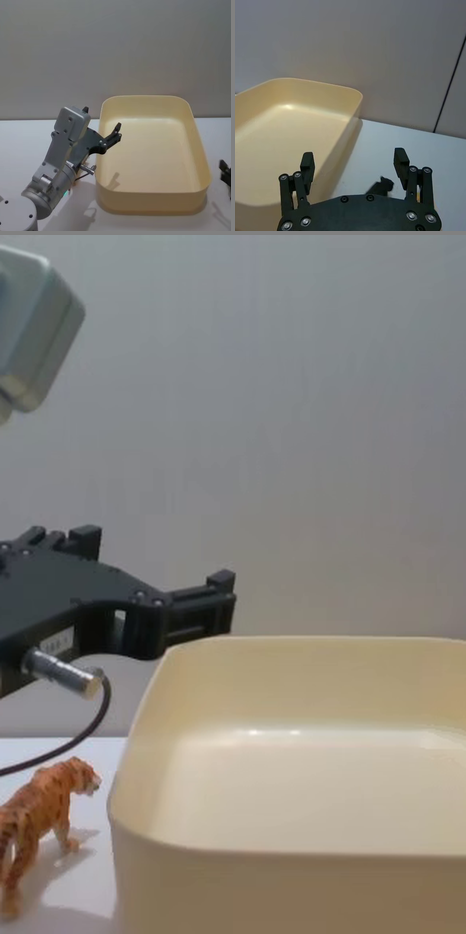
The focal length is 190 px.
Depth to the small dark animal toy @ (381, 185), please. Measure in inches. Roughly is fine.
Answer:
10in
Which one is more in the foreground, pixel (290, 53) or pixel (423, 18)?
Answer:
Pixel (423, 18)
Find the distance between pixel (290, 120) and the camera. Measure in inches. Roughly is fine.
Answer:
19in
